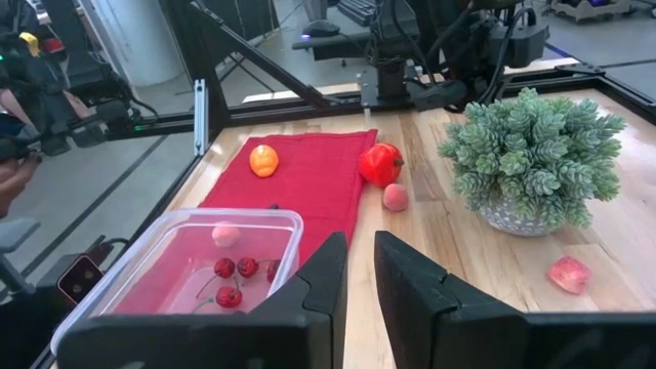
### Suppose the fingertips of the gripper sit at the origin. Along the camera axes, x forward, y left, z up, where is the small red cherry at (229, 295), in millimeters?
(215, 108, -89)

